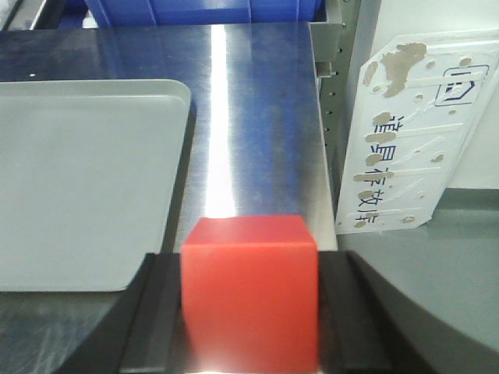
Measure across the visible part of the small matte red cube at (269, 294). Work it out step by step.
Physical size ≈ 3.2 cm
Edges: (182, 295), (317, 294)
Size in pixels = √((317 − 182)² + (295 − 294)²) = 135 px
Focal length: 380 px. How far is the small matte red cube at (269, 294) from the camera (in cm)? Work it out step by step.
Distance from the camera = focal length × physical size / size in pixels = 380 × 3.2 / 135 = 9.0 cm
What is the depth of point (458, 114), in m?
0.866
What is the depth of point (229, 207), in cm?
31.8
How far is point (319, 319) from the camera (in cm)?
9.5
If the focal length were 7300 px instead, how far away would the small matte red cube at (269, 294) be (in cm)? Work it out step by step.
Distance from the camera = focal length × physical size / size in pixels = 7300 × 3.2 / 135 = 173.0 cm
